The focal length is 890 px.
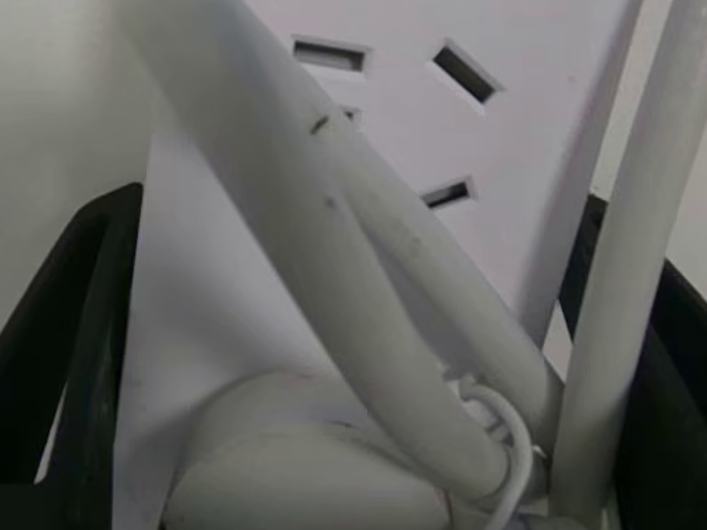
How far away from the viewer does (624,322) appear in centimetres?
9.6

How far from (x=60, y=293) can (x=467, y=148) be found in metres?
0.052

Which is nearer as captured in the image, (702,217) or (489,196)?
(489,196)

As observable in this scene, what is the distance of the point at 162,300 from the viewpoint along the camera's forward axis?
0.111 metres

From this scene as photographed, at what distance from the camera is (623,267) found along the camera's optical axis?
0.309 feet

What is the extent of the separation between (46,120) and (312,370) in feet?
0.164

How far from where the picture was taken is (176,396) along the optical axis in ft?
0.375

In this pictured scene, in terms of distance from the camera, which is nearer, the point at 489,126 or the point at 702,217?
the point at 489,126

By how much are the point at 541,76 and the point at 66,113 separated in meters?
0.063

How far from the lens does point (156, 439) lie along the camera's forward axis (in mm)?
116

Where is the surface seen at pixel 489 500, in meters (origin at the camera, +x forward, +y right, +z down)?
(0.103, 0.015, 0.026)

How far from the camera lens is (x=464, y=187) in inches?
4.40

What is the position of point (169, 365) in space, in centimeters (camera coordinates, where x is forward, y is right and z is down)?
(11.3, -2.4, 1.3)

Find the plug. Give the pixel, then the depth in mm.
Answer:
(292, 525), 105 mm

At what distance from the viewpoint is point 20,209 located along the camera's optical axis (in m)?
0.123

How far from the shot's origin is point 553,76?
107 millimetres

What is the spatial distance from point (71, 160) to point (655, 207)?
76 mm
